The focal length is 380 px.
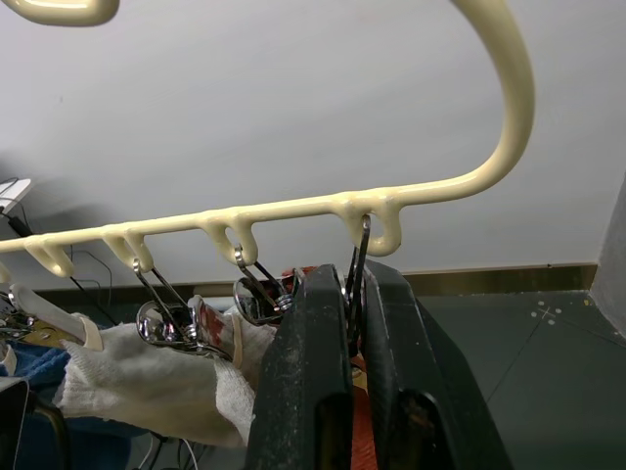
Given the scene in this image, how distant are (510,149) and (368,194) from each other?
35 millimetres

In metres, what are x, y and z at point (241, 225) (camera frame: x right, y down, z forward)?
(-0.022, -0.002, 0.117)

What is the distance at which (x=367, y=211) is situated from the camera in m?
0.102

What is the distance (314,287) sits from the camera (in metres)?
0.082

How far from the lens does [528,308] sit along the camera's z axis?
3.284 feet

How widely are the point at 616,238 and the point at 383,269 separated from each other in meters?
1.012

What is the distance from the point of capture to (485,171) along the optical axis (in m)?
0.092

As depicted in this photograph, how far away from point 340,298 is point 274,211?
4.3 centimetres

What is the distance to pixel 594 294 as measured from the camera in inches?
38.56

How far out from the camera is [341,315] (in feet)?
0.243

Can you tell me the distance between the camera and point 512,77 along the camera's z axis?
0.259 ft

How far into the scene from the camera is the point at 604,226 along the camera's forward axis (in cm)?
87.7

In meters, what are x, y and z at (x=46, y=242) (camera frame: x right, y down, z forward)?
(-0.108, 0.005, 0.153)

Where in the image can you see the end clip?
(356, 255)

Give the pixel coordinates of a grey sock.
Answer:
[147, 376]
